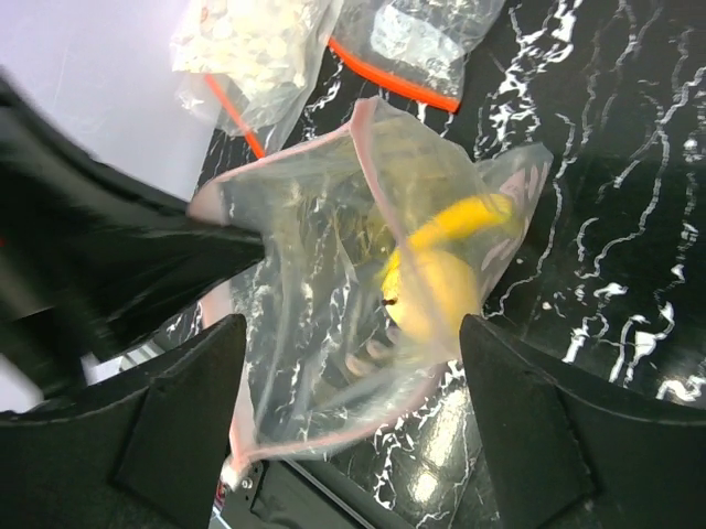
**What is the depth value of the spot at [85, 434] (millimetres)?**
61 millimetres

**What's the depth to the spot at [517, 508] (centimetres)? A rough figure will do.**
10 centimetres

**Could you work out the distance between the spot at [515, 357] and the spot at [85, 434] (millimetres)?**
86 millimetres

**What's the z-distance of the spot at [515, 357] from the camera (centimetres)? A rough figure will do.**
10 centimetres

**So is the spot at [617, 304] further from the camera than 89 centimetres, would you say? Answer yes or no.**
no

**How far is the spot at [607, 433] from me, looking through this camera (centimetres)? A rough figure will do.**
6 centimetres

